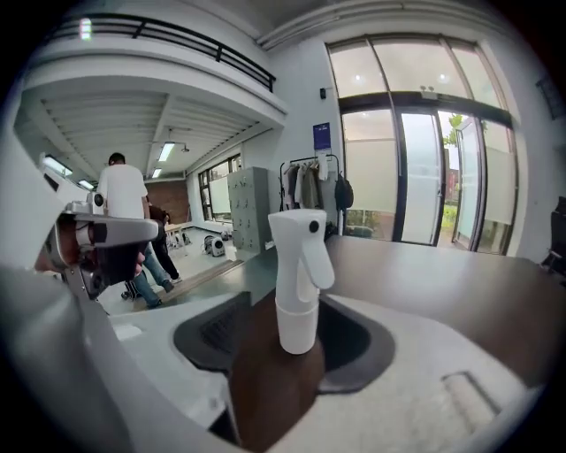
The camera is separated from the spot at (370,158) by 72in.
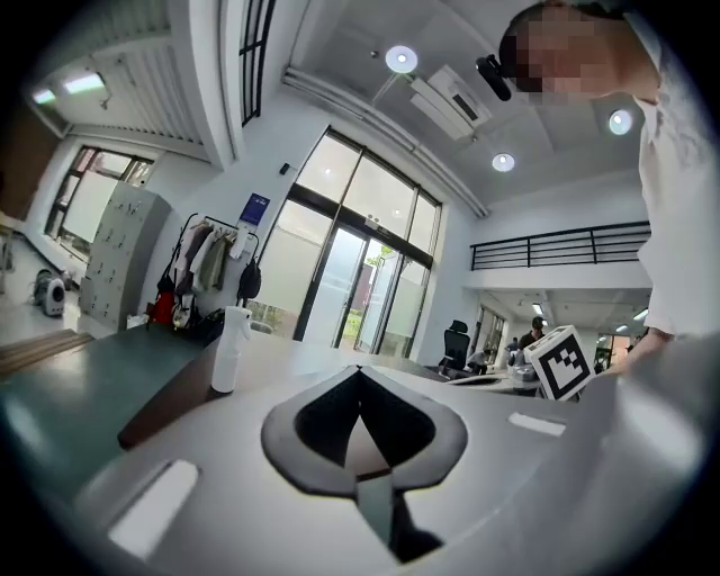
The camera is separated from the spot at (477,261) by 160in.
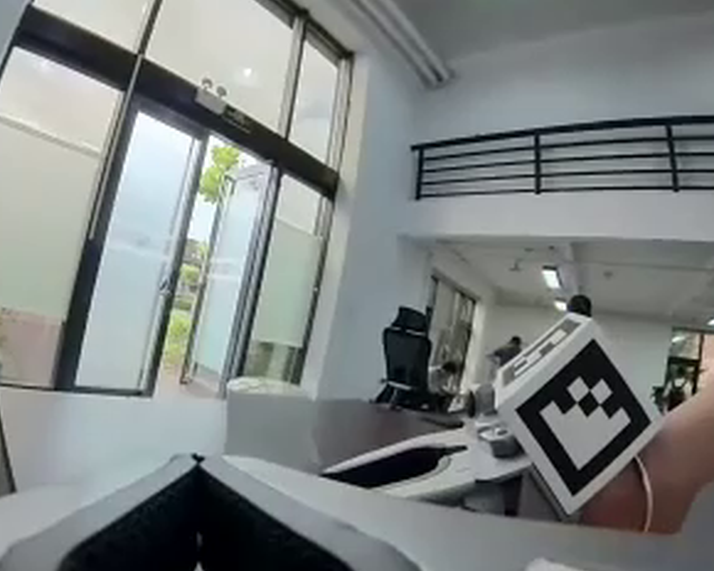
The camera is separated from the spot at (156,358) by 99in.
